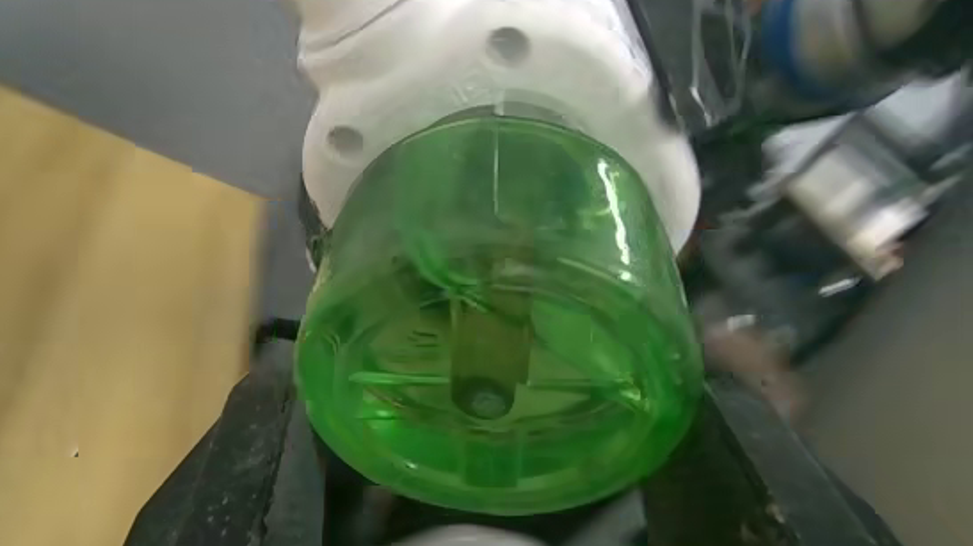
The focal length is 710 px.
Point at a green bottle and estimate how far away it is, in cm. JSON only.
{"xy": [500, 358], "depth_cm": 7.2}
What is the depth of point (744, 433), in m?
0.069
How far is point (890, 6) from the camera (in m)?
0.237
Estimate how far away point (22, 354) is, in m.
0.327
